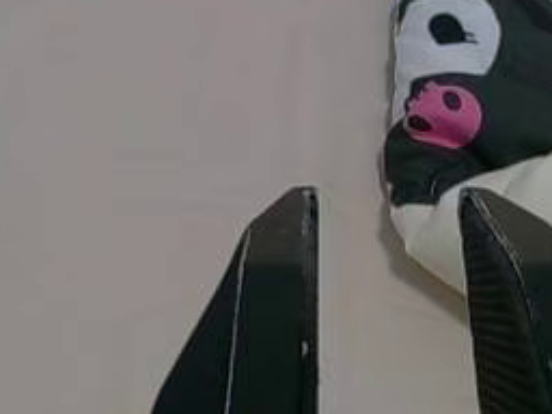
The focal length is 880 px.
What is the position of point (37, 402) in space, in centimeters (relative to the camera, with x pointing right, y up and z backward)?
(-10.2, -8.3, -39.6)

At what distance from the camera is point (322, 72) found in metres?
0.515

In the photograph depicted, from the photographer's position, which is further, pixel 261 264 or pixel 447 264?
pixel 447 264

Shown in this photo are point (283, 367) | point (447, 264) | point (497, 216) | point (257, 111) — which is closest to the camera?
point (283, 367)

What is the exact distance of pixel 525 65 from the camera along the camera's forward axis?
17.60 inches

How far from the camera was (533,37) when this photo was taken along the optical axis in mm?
456

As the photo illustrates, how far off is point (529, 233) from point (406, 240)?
0.321m

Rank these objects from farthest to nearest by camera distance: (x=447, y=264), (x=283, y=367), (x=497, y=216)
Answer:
(x=447, y=264) → (x=497, y=216) → (x=283, y=367)

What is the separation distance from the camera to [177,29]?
52.9cm

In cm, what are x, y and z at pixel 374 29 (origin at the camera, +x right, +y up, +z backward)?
(6.1, 11.1, -53.7)

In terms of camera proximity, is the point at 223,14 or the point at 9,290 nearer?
the point at 9,290

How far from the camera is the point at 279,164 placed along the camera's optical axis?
47.6 centimetres

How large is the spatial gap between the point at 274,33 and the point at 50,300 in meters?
0.212

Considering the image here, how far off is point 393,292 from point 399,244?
2.7 centimetres

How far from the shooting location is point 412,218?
41.3cm

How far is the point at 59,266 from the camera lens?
43.4 centimetres

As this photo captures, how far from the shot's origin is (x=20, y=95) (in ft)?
1.614

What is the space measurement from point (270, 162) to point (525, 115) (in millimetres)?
136

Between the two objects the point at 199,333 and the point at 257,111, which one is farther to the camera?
the point at 257,111

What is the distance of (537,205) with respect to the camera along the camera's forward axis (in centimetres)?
36.8

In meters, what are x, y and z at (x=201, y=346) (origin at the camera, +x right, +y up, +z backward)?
(-0.007, -0.013, -0.083)

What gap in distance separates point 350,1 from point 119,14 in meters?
0.145

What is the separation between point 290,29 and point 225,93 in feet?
0.218
